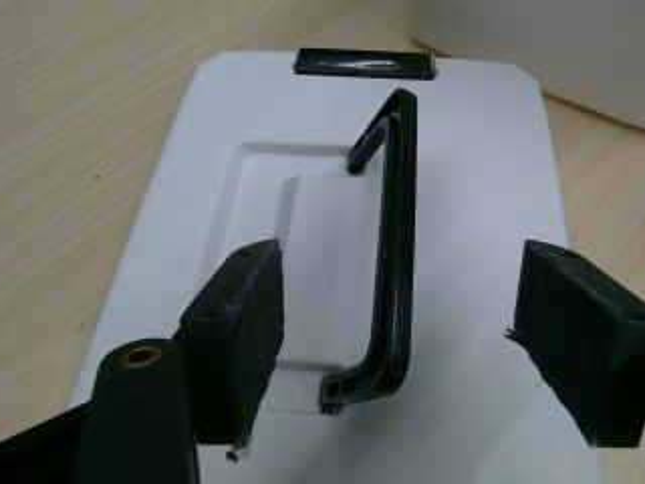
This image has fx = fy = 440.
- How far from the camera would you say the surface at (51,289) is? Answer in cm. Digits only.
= 20.9
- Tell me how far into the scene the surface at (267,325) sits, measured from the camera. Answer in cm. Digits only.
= 8.9
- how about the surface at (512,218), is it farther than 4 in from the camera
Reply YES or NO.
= YES.
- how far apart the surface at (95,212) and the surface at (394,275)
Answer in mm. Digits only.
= 172
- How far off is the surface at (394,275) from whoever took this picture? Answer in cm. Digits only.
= 11.6
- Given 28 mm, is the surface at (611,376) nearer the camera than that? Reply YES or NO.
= NO.
